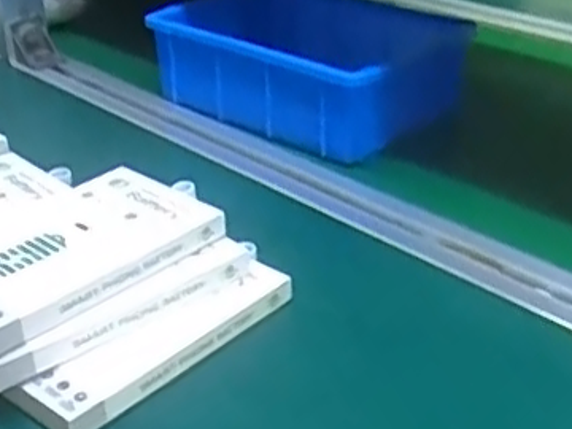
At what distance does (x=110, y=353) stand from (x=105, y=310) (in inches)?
0.76

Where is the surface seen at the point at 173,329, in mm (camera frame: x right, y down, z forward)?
(-51, 52, 418)

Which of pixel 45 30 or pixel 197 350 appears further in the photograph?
pixel 45 30

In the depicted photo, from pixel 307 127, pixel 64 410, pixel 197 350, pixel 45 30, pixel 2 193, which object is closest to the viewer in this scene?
pixel 64 410

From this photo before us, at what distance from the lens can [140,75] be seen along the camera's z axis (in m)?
0.972

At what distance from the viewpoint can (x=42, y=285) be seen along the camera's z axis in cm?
39.8

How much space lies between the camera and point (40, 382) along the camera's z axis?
1.254 feet

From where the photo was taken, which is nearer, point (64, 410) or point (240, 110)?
point (64, 410)

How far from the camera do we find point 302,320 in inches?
17.59

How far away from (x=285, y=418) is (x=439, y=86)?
0.283m

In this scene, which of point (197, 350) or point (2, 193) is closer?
point (197, 350)

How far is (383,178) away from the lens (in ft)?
1.993

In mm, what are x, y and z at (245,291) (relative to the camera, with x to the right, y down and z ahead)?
(-20, 37, 446)

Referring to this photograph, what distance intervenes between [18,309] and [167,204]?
101 mm

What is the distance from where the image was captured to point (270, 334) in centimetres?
43.7

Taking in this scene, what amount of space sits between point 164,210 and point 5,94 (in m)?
0.441

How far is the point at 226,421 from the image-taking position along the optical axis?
40.9 centimetres

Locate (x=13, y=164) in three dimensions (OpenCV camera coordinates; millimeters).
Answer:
(-158, -29, 530)

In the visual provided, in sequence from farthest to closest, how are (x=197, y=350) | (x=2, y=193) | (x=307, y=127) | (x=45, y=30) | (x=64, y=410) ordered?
(x=45, y=30) > (x=307, y=127) > (x=2, y=193) > (x=197, y=350) > (x=64, y=410)

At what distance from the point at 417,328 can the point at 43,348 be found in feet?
0.573

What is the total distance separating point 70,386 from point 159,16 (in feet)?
1.139

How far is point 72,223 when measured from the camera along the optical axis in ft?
1.456

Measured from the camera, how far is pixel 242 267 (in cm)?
44.8
